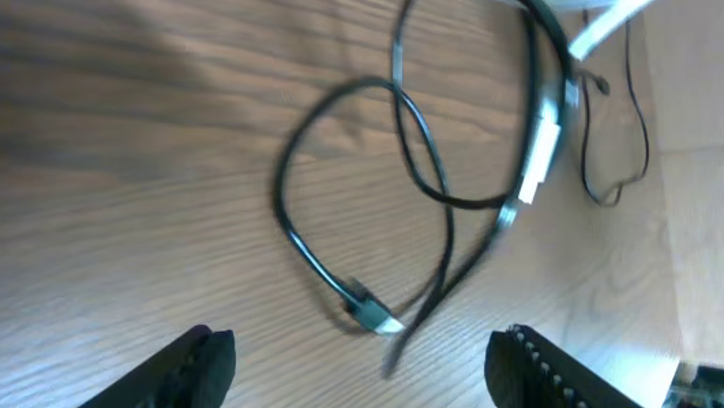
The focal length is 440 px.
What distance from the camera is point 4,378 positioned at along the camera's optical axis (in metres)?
0.128

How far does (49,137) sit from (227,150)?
2.44 inches

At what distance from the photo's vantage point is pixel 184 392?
3.04 inches

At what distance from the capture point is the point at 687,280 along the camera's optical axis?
833 millimetres

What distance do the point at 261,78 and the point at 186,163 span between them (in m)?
0.054

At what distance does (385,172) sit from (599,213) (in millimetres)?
400

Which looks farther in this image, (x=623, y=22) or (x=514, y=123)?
(x=623, y=22)

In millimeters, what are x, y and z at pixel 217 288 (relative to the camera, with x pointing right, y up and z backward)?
(-58, -34, -177)

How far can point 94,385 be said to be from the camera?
14.5 cm

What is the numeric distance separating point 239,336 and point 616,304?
0.549m

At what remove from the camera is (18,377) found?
13.1 centimetres

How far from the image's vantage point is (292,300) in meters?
0.204

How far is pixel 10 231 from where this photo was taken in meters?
0.131

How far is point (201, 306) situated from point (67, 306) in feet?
0.148

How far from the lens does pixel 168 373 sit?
0.234 feet

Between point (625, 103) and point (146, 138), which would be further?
point (625, 103)

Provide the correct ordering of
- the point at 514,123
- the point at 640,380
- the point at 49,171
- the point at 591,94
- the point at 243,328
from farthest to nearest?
the point at 640,380, the point at 591,94, the point at 514,123, the point at 243,328, the point at 49,171

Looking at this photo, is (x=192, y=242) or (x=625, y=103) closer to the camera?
(x=192, y=242)

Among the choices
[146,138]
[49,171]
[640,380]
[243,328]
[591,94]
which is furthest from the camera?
[640,380]

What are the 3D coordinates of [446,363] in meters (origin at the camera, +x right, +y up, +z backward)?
(0.055, -0.103, -0.288)

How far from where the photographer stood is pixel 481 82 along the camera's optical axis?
34.7cm

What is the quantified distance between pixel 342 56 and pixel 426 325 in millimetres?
166

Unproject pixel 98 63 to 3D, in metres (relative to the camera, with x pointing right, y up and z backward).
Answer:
(-0.090, 0.048, -0.150)
